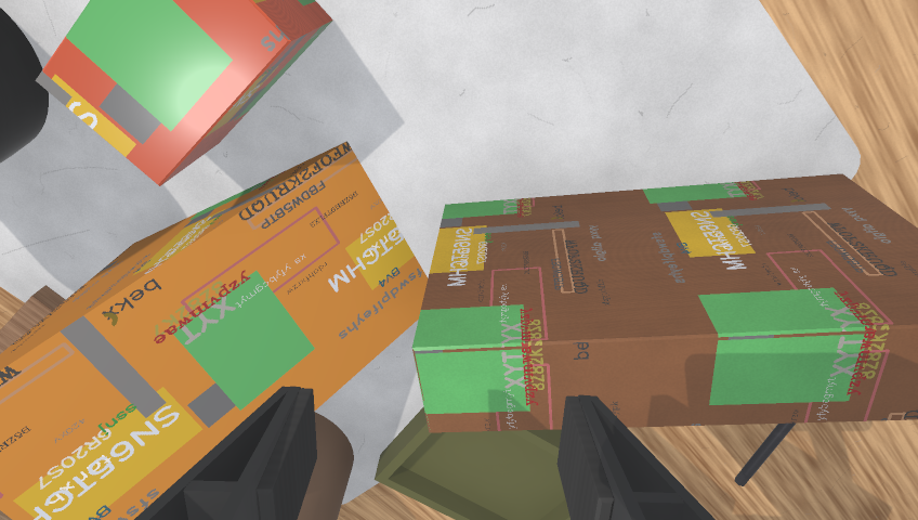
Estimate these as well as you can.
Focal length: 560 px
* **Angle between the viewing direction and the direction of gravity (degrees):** 30 degrees
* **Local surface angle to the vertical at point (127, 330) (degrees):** 46 degrees
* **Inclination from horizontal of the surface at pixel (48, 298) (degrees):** 90 degrees
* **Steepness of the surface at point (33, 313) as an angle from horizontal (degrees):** 0 degrees
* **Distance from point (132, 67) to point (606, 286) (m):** 0.19 metres
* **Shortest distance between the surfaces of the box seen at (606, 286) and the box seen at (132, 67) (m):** 0.09 metres
